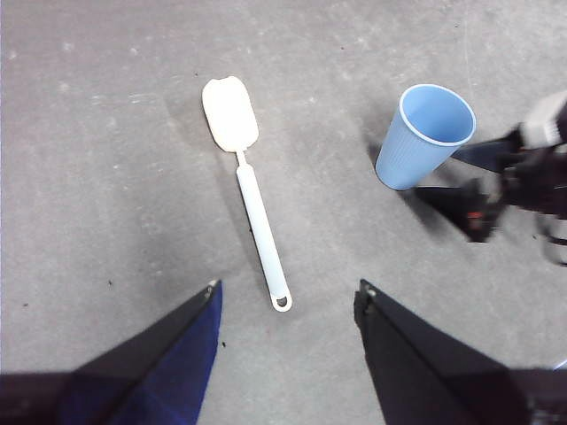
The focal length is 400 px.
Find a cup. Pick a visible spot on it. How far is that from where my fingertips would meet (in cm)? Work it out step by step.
Where the fingertips would meet: pixel (289, 294), depth ≈ 13.3 cm
Cup: pixel (434, 121), depth ≈ 45.7 cm
Ahead = object depth − fingertip depth = 45.7 − 13.3 = 32.4 cm
Right of the fingertips ≈ 16.4 cm
Down from the fingertips ≈ -13.1 cm
Distance = √(ahead² + right² + down²) = √(32.4² + 16.4² + (-13.1)²) = 38.6 cm
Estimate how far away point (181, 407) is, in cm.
9.5
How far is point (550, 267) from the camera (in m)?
0.48
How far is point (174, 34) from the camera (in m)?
0.58
